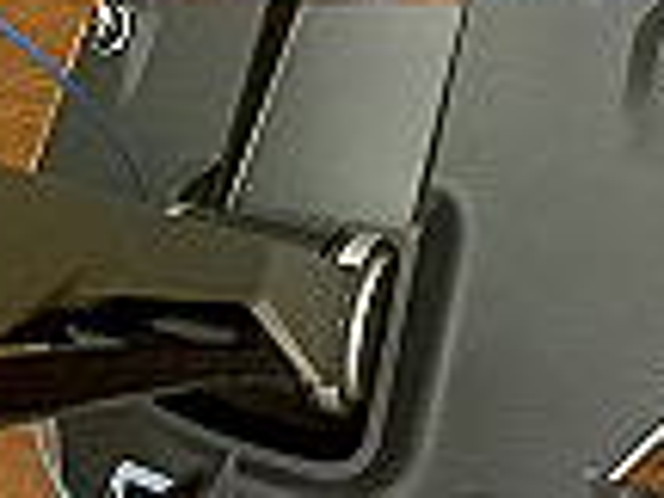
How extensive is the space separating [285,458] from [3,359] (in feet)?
0.854

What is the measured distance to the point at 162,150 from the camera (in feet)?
1.714

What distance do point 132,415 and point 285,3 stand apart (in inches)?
16.14

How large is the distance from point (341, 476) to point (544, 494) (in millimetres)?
135

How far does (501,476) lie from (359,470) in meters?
0.095

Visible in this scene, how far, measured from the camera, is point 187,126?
1.704ft

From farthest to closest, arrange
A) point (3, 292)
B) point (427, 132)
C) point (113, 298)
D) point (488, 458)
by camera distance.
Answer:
point (427, 132), point (488, 458), point (113, 298), point (3, 292)

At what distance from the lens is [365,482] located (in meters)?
0.390

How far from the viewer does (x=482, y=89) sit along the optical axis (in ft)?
1.417

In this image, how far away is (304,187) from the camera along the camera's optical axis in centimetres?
49.5

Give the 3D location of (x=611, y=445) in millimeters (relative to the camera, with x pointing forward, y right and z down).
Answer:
(365, 182, 128)

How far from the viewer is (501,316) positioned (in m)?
0.391

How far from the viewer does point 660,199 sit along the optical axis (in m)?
0.379

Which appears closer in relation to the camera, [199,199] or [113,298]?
[113,298]

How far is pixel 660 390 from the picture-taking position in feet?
1.177

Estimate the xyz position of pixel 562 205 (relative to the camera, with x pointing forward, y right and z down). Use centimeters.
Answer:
(39.5, 16.3, -3.1)

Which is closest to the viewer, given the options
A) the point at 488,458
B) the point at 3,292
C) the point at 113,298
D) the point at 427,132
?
the point at 3,292

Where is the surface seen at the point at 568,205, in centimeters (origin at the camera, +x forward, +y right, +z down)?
(39.4, 16.7, -3.1)

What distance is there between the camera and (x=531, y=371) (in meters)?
0.382

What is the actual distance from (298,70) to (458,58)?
0.161 m

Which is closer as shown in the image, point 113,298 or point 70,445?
point 113,298

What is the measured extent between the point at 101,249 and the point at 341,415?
25.1 centimetres
